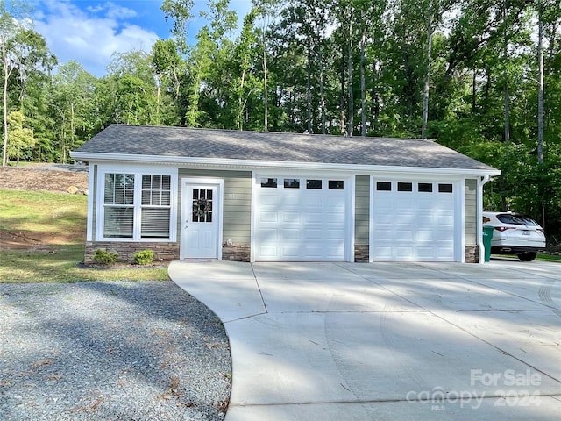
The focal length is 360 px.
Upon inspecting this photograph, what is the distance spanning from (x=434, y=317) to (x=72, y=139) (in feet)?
138

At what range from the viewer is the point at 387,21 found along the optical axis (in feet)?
77.8

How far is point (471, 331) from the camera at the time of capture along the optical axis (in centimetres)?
427

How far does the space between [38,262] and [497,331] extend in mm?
9727

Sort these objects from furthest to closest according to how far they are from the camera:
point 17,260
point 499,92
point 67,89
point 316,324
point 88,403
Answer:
point 67,89 → point 499,92 → point 17,260 → point 316,324 → point 88,403

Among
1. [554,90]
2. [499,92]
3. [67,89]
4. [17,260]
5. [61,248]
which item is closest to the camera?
[17,260]

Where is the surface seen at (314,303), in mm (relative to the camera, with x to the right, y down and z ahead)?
(499, 1380, 5332)

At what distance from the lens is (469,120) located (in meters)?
20.1

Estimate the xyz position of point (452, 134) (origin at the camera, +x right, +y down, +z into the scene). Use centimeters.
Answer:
(971, -427, 2033)

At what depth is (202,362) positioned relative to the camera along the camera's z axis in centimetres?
334

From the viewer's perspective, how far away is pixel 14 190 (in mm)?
20656

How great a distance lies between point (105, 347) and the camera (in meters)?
3.61

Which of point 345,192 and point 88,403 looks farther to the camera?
point 345,192

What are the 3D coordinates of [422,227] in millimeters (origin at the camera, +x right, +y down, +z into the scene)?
(3948, 477, 10055)

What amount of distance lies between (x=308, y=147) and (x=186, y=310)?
290 inches

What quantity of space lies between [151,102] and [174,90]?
264 centimetres

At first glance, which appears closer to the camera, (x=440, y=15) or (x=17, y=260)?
(x=17, y=260)

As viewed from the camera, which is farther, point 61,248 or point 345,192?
point 61,248

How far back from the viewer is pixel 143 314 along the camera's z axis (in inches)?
185

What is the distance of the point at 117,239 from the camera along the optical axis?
8.62m

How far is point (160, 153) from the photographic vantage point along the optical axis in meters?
8.84

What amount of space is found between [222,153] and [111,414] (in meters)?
7.53

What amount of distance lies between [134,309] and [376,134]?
22075mm
